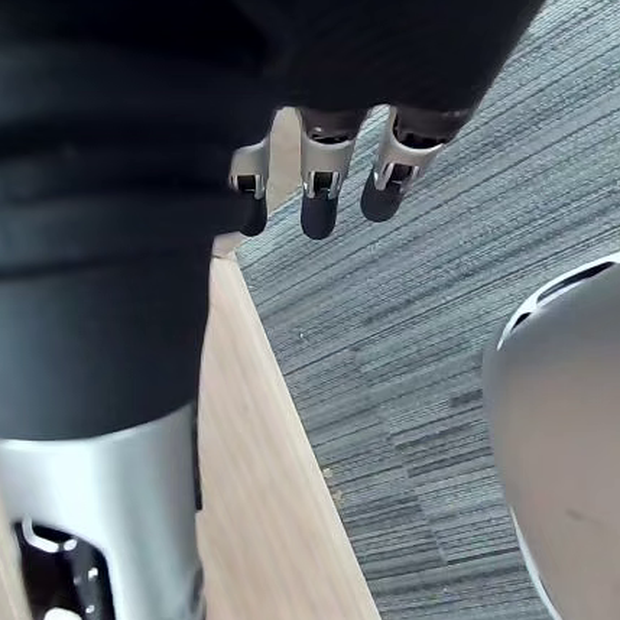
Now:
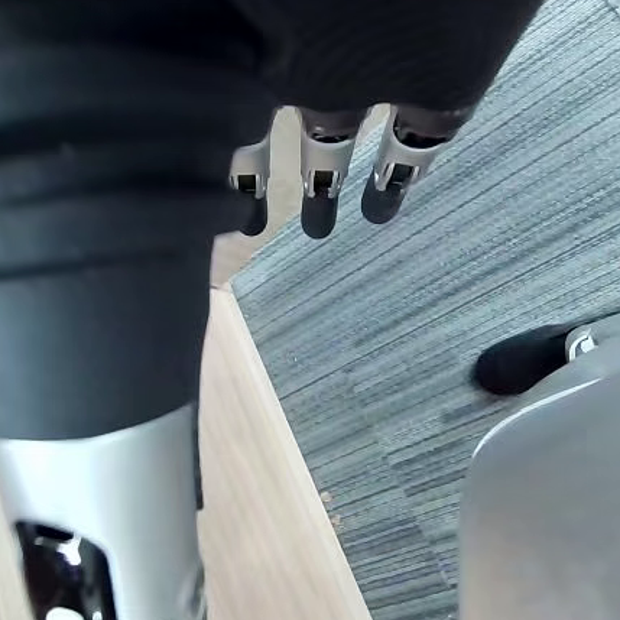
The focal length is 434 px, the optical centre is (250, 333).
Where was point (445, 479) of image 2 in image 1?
[449, 461]
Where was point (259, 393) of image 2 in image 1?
[264, 369]
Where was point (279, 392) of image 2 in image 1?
[284, 368]
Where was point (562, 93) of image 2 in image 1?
[607, 59]
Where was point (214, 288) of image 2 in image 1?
[217, 258]
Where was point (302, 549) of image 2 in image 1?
[303, 524]
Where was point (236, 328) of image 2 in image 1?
[240, 300]
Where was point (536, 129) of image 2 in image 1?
[575, 99]
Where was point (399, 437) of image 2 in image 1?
[405, 418]
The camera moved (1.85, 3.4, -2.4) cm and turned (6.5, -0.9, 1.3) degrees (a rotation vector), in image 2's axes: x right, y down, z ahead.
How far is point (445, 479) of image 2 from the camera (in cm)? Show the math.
In image 1: (449, 461)
Lens distortion: small
With the camera's turn undone = (449, 461) rotated by (-6.5, 0.9, -1.3) degrees = (469, 513)
Disparity in y = 513 − 479 = 34 px
Pixels from centre = 513 − 333 = 180 px
Depth = (focal length × move down − pixels from centre × move ahead) / disparity = (434 × 3.4 − 180 × (-2.4)) / 34 = (1475.6 − (-432)) / 34 = 1907.6 / 34 = 56.1 cm
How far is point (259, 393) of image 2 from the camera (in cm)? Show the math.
In image 1: (264, 369)
Lens distortion: small
With the camera's turn undone = (264, 369) rotated by (-6.5, 0.9, -1.3) degrees = (273, 419)
Disparity in y = 419 − 393 = 26 px
Pixels from centre = 419 − 333 = 86 px
Depth = (focal length × move down − pixels from centre × move ahead) / disparity = (434 × 3.4 − 86 × (-2.4)) / 26 = (1475.6 − (-206.4)) / 26 = 1682 / 26 = 64.7 cm
